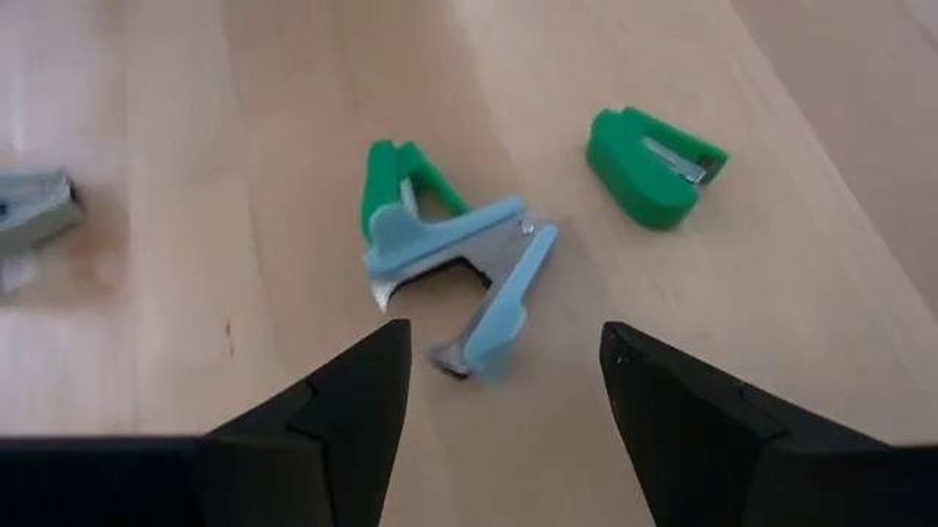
(1) What's the straight-line gap from fingertip to the small green stapler at (652, 164)? Use centimetres.
Solution: roughly 6.9 centimetres
(2) What's the straight-line gap from fingertip to the light-blue staple remover at (503, 312)? Use centimetres.
Solution: roughly 1.8 centimetres
(3) What's the straight-line gap from fingertip to the green staple remover at (397, 182)? Use centimetres.
Solution: roughly 6.6 centimetres
